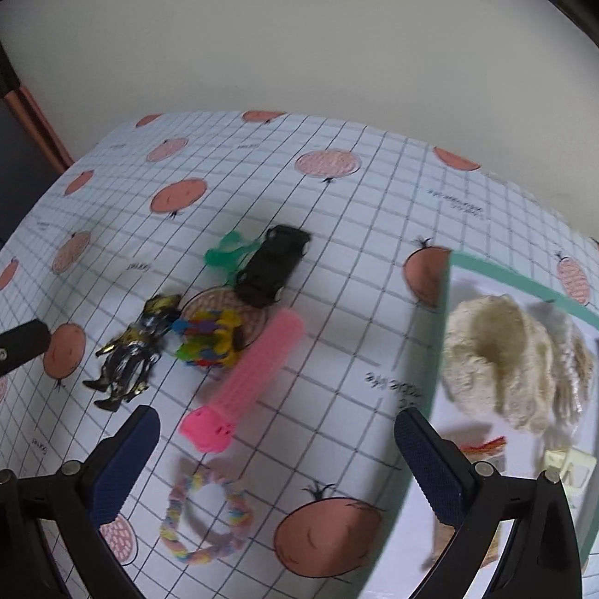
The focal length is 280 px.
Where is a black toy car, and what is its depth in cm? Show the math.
Location: (260, 281)
Edge pixels: (253, 254), (290, 275)
Size in the image = √((290 − 253)² + (275 − 254)²) = 43 px
Real size ≈ 3.3 cm
Depth = focal length × real size / size in the image = 280 × 3.3 / 43 = 21.5 cm
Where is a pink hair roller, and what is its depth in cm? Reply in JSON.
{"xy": [209, 425], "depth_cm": 16.8}
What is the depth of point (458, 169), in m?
0.252
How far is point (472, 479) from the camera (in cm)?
5.5
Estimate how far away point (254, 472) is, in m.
0.167
